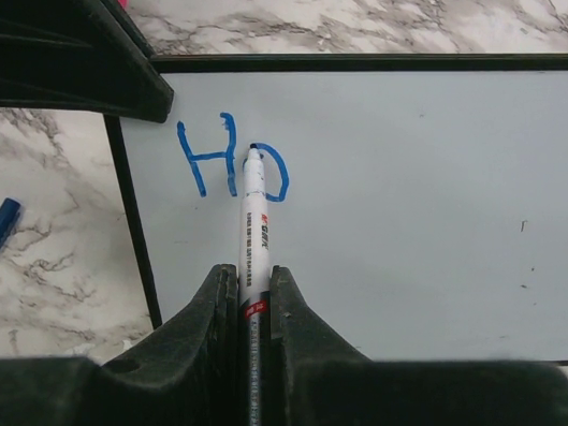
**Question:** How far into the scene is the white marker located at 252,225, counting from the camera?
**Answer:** The camera is 15.5 centimetres from the white marker located at 252,225.

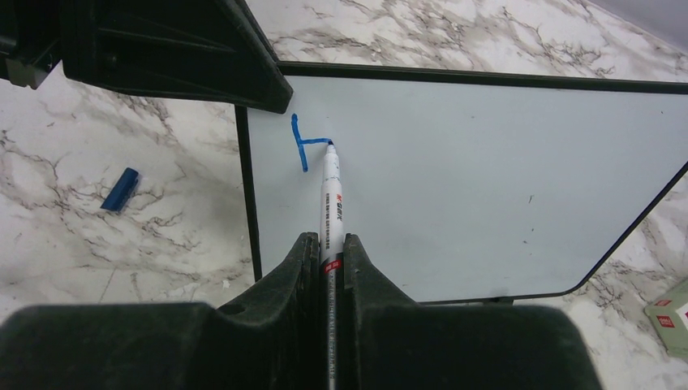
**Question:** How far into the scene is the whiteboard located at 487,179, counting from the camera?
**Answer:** The camera is 22.5 centimetres from the whiteboard located at 487,179.

